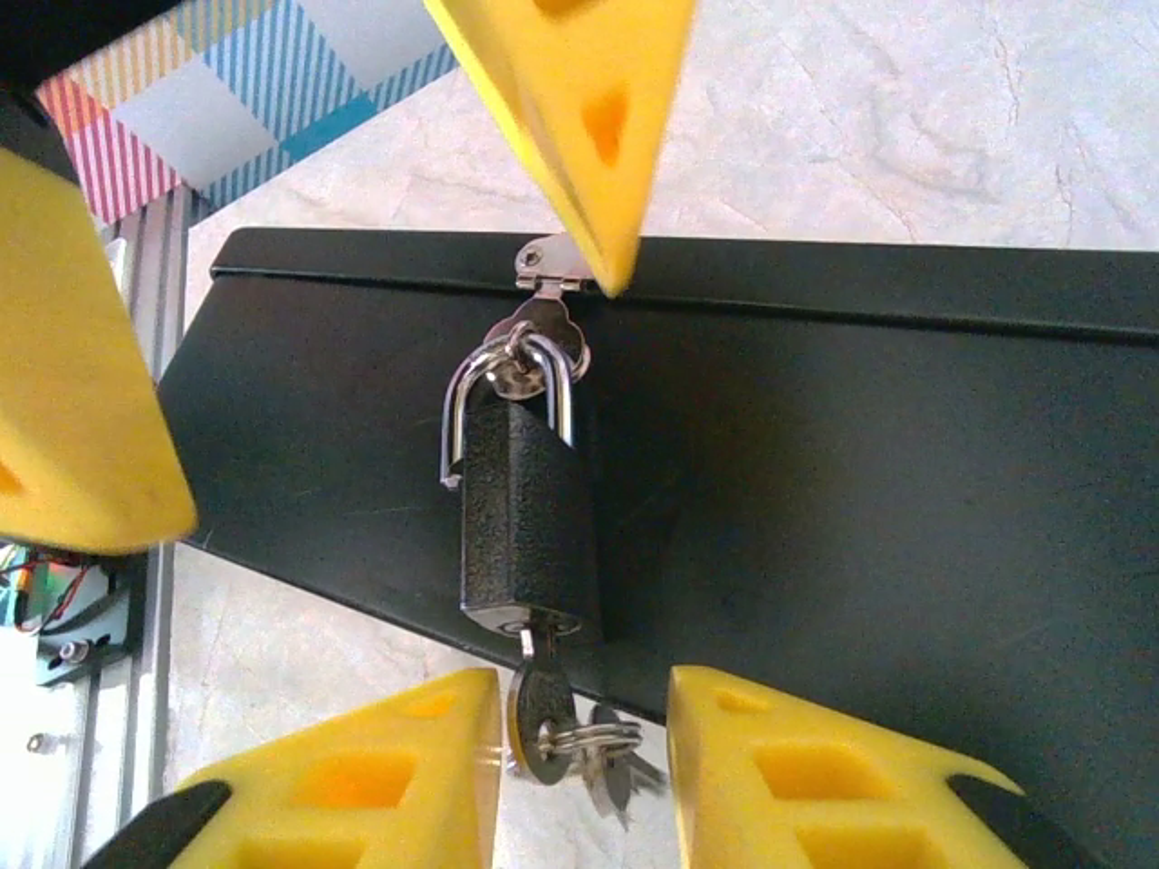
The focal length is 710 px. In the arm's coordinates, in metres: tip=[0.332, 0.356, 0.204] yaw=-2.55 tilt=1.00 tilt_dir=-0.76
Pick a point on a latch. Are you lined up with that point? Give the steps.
Latch: pixel (544, 263)
Spot straight below the gripper: (602, 714)
Error right in the picture ≈ -0.011 m
Error up in the picture ≈ 0.087 m
Picture right, in the arm's axes = (cos(yaw), sin(yaw)) = (cos(-2.55), sin(-2.55)) = (-0.830, -0.558)
Picture up, in the arm's axes = (-sin(yaw), cos(yaw)) = (0.558, -0.830)
Move = error right * picture right + error up * picture up = -0.011 * (-0.830, -0.558) + 0.087 * (0.558, -0.830) = (0.058, -0.066) m
Goal = tip + move = (0.332, 0.356) + (0.058, -0.066) = (0.390, 0.290) m
Distance to move = sqrt(0.058^2 + (-0.066)^2) = 0.088 m
Lined up (within 0.02 m)? 0.088 >= 0.02, so no
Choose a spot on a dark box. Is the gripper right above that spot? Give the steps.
Dark box: pixel (871, 471)
Spot straight below the gripper: (602, 714)
Error right in the picture ≈ 0.042 m
Error up in the picture ≈ 0.032 m
Picture right, in the arm's axes = (cos(yaw), sin(yaw)) = (cos(-2.55), sin(-2.55)) = (-0.830, -0.558)
Picture up, in the arm's axes = (-sin(yaw), cos(yaw)) = (0.558, -0.830)
Move = error right * picture right + error up * picture up = 0.042 * (-0.830, -0.558) + 0.032 * (0.558, -0.830) = (-0.017, -0.050) m
Goal = tip + move = (0.332, 0.356) + (-0.017, -0.050) = (0.315, 0.306) m
Distance to move = sqrt((-0.017)^2 + (-0.050)^2) = 0.053 m
Lined up (within 0.02 m)? 0.053 >= 0.02, so no
